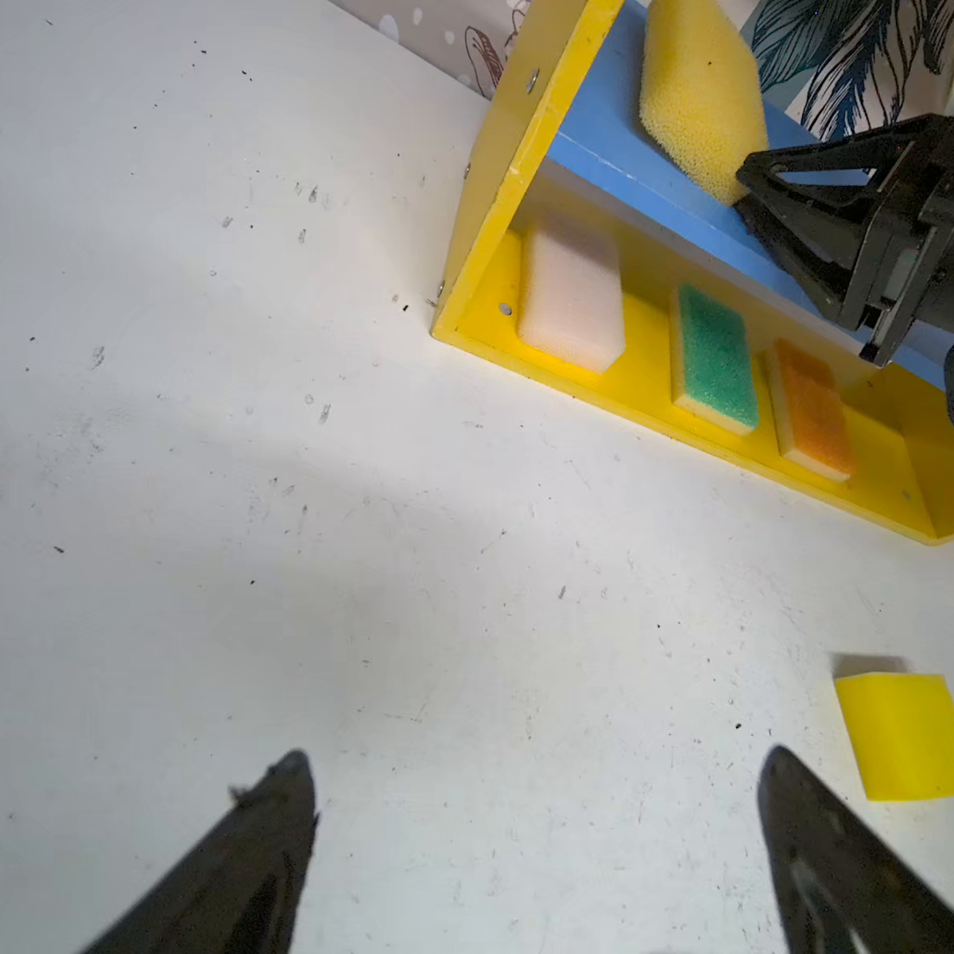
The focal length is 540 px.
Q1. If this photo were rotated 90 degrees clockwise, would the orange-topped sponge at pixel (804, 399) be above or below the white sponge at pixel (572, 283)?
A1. below

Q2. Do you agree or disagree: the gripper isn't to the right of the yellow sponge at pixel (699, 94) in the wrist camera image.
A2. agree

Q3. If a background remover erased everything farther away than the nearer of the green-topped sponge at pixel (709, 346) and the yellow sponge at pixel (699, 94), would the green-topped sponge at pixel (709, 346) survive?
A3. no

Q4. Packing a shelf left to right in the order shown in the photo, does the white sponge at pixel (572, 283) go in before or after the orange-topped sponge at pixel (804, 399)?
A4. before

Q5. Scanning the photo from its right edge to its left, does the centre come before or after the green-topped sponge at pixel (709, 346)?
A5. after

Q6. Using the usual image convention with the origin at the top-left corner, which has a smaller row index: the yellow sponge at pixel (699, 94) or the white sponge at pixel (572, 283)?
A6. the yellow sponge

